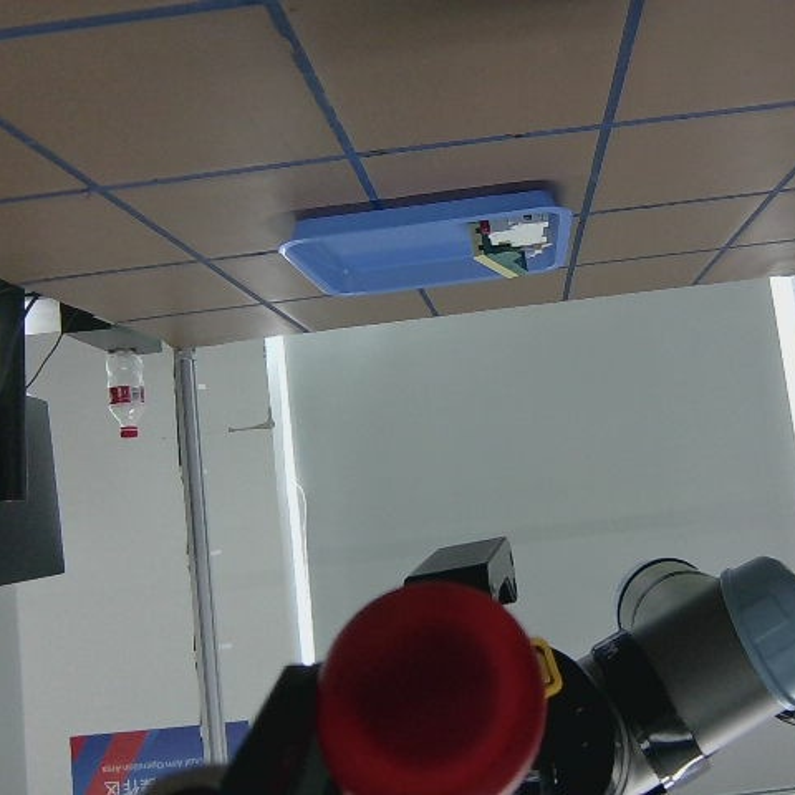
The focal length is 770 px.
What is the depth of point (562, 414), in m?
2.60
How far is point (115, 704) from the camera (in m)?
2.54
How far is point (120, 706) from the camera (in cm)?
254.2
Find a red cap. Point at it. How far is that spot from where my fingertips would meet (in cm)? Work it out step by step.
Where the fingertips would meet: pixel (561, 674), depth ≈ 16.0 cm
Red cap: pixel (429, 688), depth ≈ 13.0 cm
Ahead = object depth − fingertip depth = 13.0 − 16.0 = -3.0 cm
Right of the fingertips ≈ -2.4 cm
Down from the fingertips ≈ -0.9 cm
Total distance = √(ahead² + right² + down²) = √((-3.0)² + (-2.4)² + (-0.9)²) = 3.9 cm
